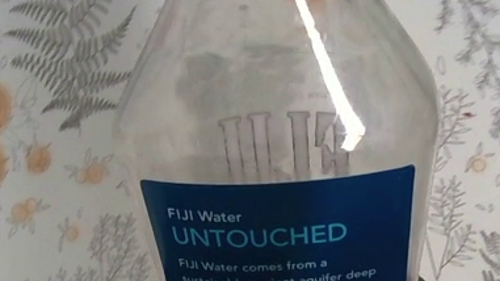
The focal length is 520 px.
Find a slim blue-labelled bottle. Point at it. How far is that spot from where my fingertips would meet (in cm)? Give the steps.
Where the fingertips would meet: pixel (299, 261), depth: about 14.9 cm
Slim blue-labelled bottle: pixel (288, 143), depth: about 7.3 cm
Ahead = object depth - fingertip depth = 7.3 - 14.9 = -7.6 cm
Right of the fingertips: about -0.2 cm
Down from the fingertips: about -2.6 cm
Distance = sqrt(ahead^2 + right^2 + down^2) = sqrt((-7.6)^2 + (-0.2)^2 + (-2.6)^2) = 8.0 cm
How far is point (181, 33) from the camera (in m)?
0.077
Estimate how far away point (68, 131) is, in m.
0.349
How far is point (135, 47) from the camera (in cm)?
34.6
